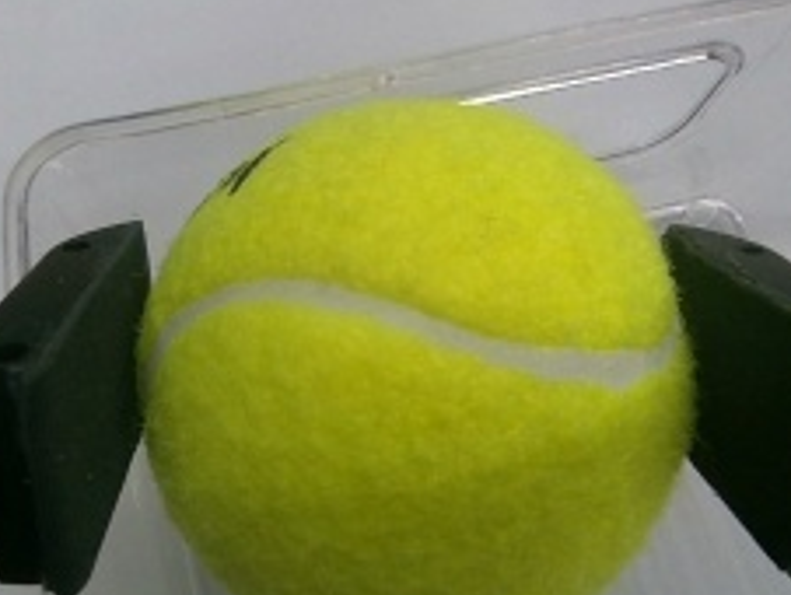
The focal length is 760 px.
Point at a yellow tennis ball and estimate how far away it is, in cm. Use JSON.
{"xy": [418, 379], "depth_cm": 7.6}
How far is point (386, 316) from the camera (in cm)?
7.8
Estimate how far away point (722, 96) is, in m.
0.203
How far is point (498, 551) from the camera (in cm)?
8.1
